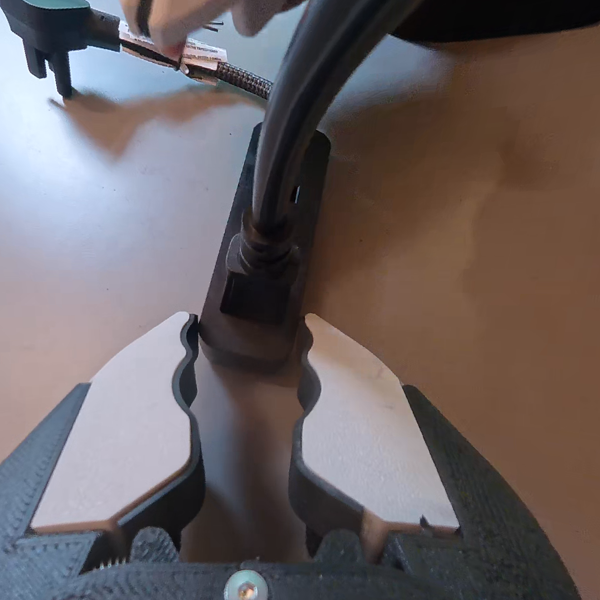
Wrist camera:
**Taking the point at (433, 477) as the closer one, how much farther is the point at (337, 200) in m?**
0.134 metres

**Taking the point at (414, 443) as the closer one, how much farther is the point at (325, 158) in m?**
0.106 metres

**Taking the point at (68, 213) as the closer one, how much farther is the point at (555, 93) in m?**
0.090 metres

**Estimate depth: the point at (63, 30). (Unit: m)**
0.180 metres

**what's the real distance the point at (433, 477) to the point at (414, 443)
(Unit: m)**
0.008 metres

